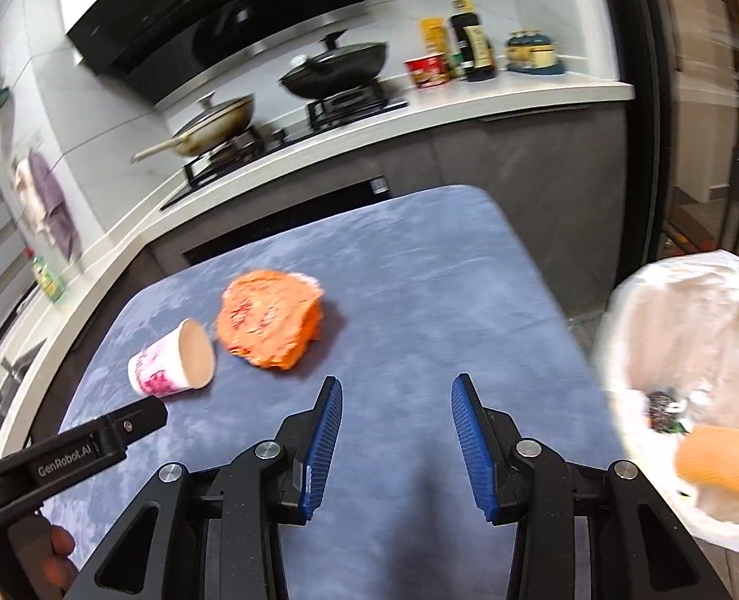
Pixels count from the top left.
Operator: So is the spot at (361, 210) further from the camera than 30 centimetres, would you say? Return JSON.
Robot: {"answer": true}
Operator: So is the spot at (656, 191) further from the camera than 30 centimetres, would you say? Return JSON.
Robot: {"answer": true}
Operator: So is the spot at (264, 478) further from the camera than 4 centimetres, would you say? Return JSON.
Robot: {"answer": true}
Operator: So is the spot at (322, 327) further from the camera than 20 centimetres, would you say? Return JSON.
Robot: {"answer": true}
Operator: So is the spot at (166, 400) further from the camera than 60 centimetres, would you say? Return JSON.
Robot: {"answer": false}
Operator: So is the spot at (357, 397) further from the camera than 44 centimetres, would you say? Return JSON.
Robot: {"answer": false}
